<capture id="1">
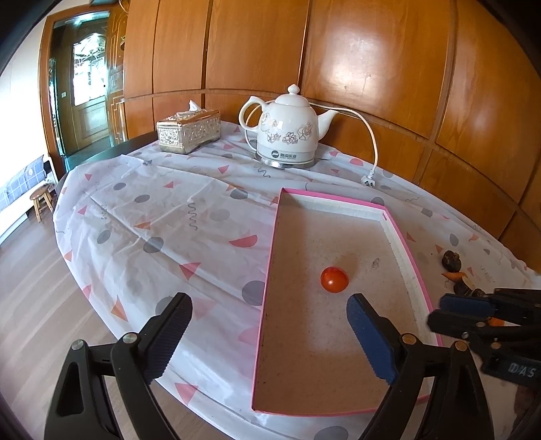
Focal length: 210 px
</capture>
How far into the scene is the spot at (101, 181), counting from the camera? 14.9 inches.
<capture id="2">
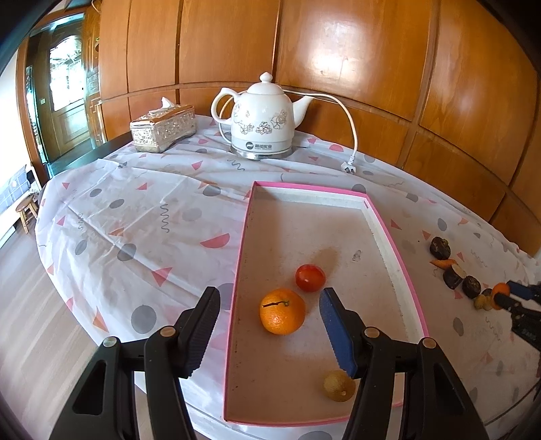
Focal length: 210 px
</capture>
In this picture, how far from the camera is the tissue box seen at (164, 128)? 17.4 inches.
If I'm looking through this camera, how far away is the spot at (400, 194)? 14.2 inches.
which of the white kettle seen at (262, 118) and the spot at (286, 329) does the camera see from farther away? The white kettle seen at (262, 118).
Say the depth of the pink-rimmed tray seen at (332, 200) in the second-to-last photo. 12.9 inches.
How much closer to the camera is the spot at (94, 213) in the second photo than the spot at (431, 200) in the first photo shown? 5.9 inches.
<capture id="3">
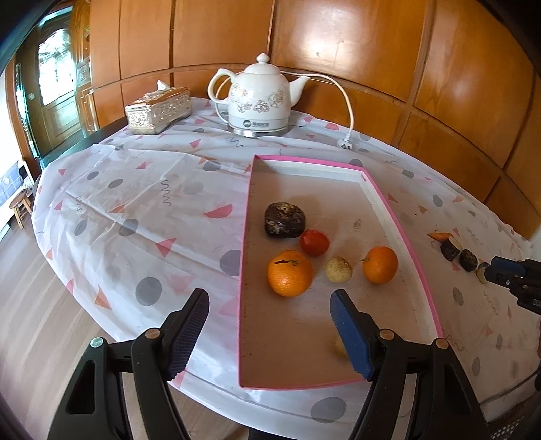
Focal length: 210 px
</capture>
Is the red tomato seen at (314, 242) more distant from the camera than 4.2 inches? Yes.
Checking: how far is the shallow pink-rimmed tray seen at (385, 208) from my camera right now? 10.0 inches.
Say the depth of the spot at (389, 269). 7.0 inches.
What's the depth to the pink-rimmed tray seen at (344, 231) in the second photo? 11.2 inches.
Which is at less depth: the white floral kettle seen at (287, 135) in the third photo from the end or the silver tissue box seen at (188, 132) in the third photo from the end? The white floral kettle.
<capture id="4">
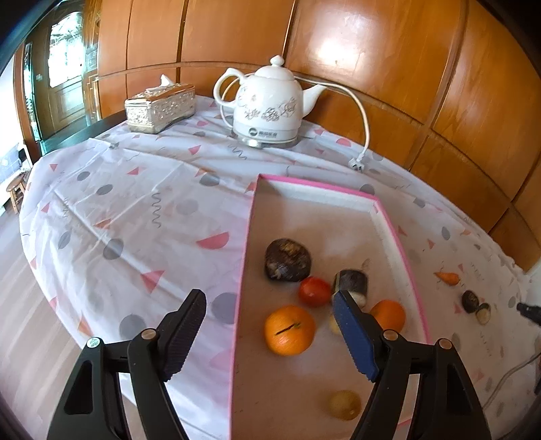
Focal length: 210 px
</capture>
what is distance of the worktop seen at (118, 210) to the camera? 9.2 inches.
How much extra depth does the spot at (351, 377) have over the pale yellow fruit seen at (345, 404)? 1.3 inches.
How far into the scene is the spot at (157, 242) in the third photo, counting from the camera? 8.4 inches.
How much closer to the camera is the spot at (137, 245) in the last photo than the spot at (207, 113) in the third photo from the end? 15.8 inches.
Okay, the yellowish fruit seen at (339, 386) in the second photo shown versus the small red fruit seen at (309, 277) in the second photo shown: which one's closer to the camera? The yellowish fruit.
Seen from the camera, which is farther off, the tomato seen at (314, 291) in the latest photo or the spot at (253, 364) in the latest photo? The tomato seen at (314, 291) in the latest photo.
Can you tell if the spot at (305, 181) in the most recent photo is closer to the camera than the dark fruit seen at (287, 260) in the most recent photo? No.
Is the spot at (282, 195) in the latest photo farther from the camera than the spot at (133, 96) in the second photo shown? No.
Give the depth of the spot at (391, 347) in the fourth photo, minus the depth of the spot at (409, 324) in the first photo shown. -5.0 inches.
